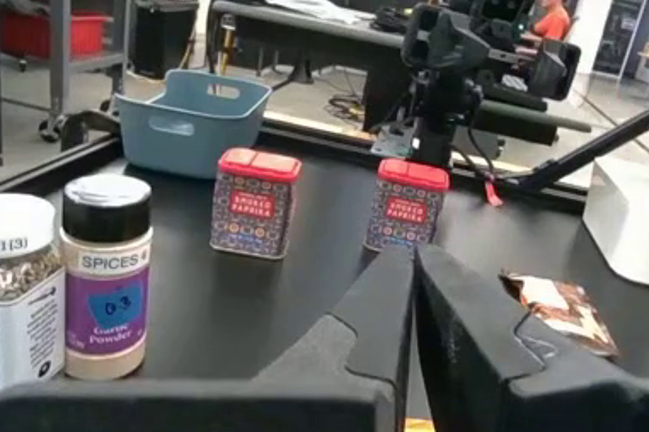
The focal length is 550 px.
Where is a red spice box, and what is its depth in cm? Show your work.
Pixel: (258, 174)
Edges: (244, 252), (262, 152)
Apparent size = sqrt((262 - 244)^2 + (252 - 152)^2) = 102 px
True size ≈ 8.7 cm
Distance from the camera = focal length * true size / apparent size = 550 * 8.7 / 102 = 46.9 cm
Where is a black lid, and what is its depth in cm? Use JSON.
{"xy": [106, 198], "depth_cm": 27.9}
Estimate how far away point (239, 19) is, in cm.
111.6
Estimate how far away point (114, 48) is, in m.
3.320
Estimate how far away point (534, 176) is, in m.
0.738
